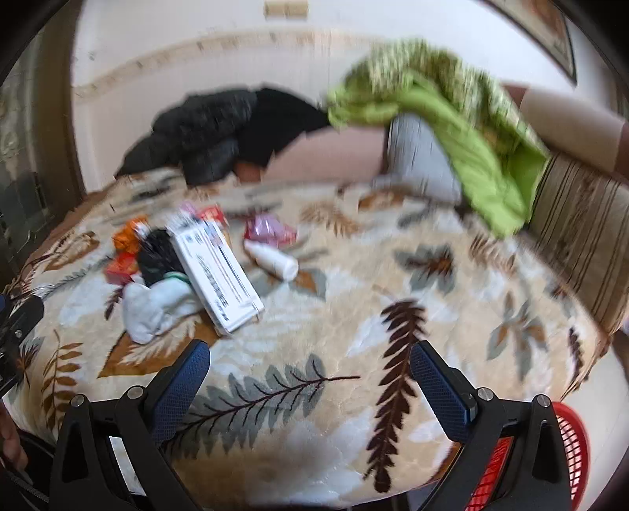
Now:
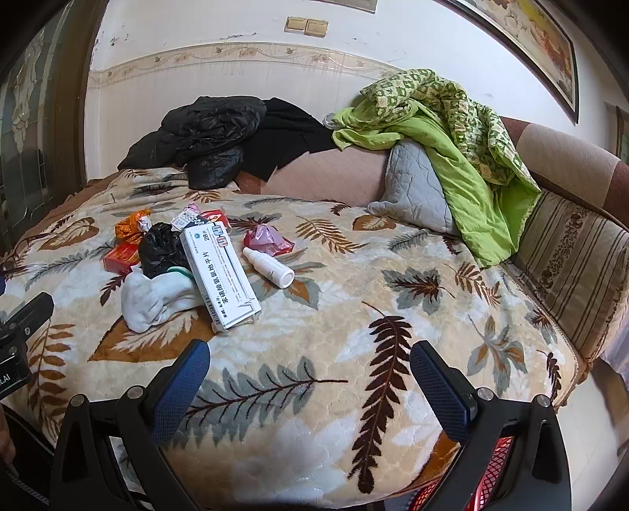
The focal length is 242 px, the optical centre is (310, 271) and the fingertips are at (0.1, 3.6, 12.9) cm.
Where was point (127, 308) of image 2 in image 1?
[128, 320]
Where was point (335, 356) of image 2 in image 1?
[345, 350]
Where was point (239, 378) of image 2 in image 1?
[246, 382]
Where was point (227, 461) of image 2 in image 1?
[239, 468]
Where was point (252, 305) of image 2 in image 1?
[254, 304]
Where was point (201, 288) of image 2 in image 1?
[198, 292]
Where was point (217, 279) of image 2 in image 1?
[214, 282]
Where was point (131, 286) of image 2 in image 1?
[130, 298]
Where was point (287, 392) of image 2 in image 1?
[296, 393]
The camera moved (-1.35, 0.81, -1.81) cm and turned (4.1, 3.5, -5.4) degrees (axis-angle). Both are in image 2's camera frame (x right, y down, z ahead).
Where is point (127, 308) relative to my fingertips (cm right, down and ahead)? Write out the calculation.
Same point in image 1: (128, 320)
Lens distortion: too large to triangulate
Depth by eye ≈ 19.9 cm
Right of the camera ≈ -19.3 cm
Down from the camera ≈ 3.8 cm
Offset = (right, down, depth) − fingertips = (-19.3, 3.8, 19.9) − (0.1, 3.6, 12.9) = (-19.4, 0.2, 7.0) cm
Between the fingers? no
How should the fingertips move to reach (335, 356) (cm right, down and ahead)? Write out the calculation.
Same point in image 1: (345, 350)
Lens distortion: small
Corrected for the turn = (345, 350) rotated by (-4.1, -3.5, 5.4) degrees = (322, 371)
Parallax in y = 371 − 356 = 15 px
Pixels from centre = 371 − 271 = 100 px
Depth = (focal length × move down − pixels from centre × move ahead) / parallax = (242 × 0.81 − 100 × (-1.81)) / 15 = (196.02 − (-181)) / 15 = 377.02 / 15 = 25.1 cm
Right of the camera ≈ 2.7 cm
Down from the camera ≈ 9.2 cm
Offset = (right, down, depth) − fingertips = (2.7, 9.2, 25.1) − (0.1, 3.6, 12.9) = (2.6, 5.6, 12.2) cm
Between the fingers? no
